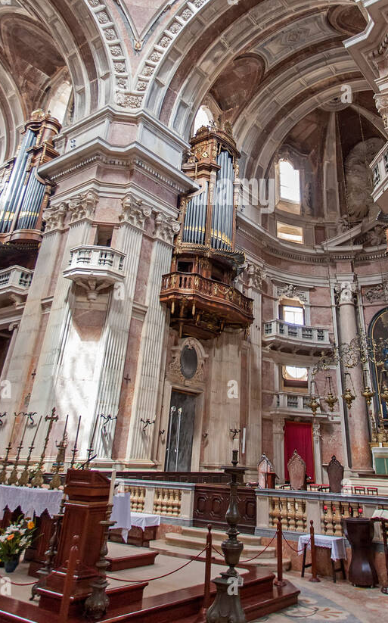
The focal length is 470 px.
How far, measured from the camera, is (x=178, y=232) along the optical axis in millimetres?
15460

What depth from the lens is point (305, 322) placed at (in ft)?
64.1

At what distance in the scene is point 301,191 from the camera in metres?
21.2

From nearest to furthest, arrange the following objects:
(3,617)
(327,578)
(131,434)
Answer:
(3,617) → (327,578) → (131,434)

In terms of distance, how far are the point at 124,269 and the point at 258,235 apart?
7.37 meters

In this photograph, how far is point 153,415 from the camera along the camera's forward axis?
1345 cm

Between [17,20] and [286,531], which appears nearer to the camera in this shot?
[286,531]

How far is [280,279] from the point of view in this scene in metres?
19.4

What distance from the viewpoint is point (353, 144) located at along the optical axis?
21.3 m

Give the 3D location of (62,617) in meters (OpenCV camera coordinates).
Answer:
(-0.95, 2.22, 4.07)

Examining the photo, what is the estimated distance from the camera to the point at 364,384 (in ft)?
58.8

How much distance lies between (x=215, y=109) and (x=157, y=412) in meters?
12.4

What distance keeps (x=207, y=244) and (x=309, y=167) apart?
928cm

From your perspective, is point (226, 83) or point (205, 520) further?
point (226, 83)

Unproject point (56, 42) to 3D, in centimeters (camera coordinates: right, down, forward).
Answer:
(-502, -977, 1609)

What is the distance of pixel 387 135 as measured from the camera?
28.0ft

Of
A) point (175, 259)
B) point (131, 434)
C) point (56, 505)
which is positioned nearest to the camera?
point (56, 505)

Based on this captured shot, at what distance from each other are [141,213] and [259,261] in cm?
637

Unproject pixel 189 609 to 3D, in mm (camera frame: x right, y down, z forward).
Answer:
(-9, 2813, 5169)

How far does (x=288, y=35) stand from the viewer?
16492 millimetres

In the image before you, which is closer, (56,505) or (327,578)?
(56,505)

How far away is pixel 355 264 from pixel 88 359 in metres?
12.4

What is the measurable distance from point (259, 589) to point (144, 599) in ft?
5.09
